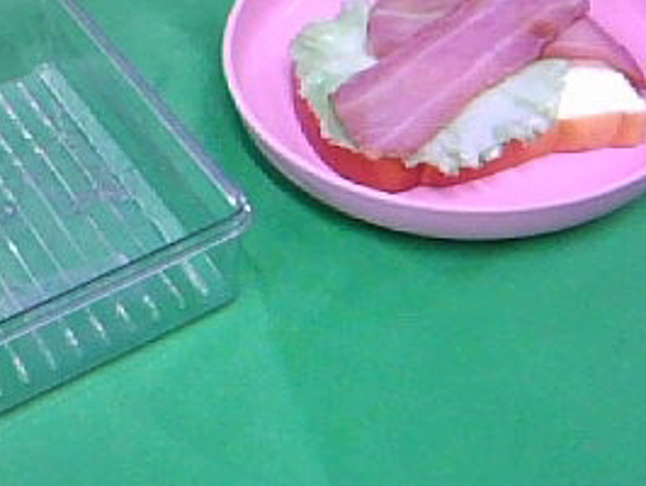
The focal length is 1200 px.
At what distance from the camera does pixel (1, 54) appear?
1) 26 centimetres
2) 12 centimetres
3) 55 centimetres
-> 3)
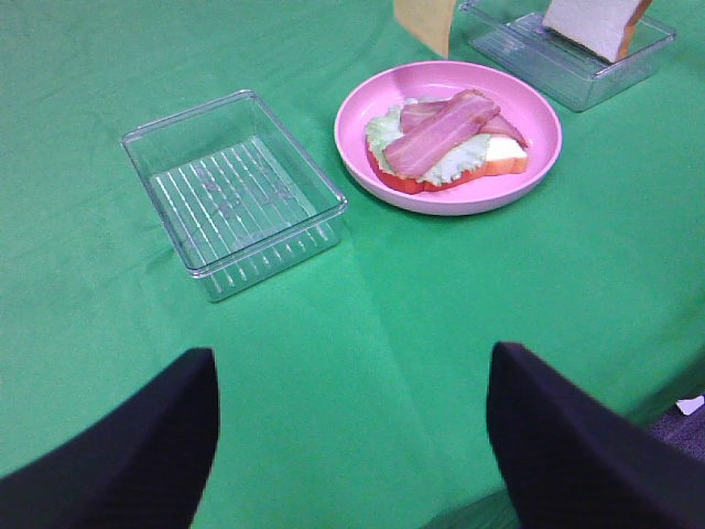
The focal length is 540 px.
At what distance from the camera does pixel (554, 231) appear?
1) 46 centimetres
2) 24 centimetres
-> 1)
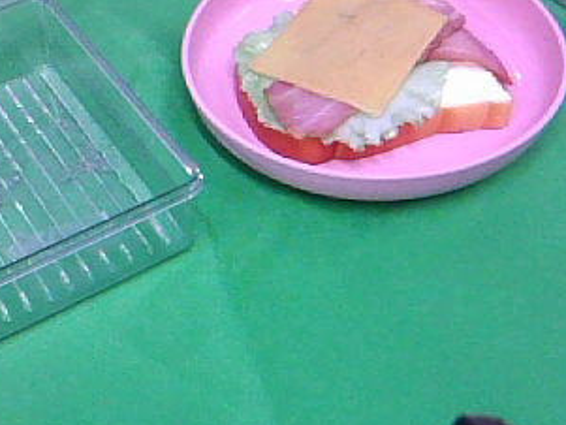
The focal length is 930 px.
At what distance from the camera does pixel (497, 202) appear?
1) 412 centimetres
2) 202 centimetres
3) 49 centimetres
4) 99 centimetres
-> 3)
